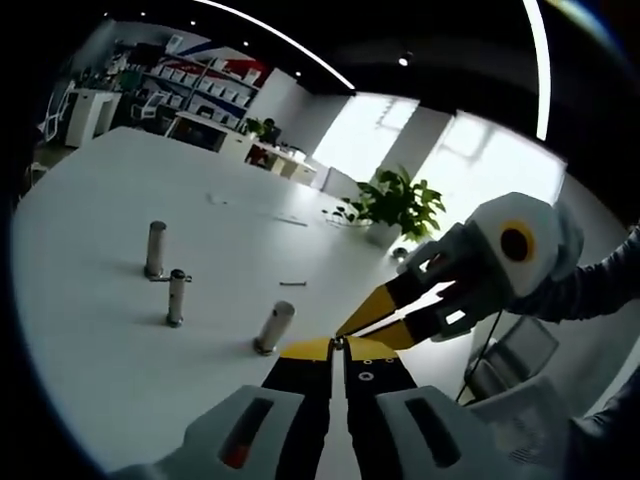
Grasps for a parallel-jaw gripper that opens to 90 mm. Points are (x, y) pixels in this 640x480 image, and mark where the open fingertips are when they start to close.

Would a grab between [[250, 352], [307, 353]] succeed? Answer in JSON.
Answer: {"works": false, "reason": "misses"}

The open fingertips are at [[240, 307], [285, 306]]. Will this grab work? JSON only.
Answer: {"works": false, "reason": "misses"}

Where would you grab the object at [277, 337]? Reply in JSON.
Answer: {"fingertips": [[250, 332], [294, 323]]}

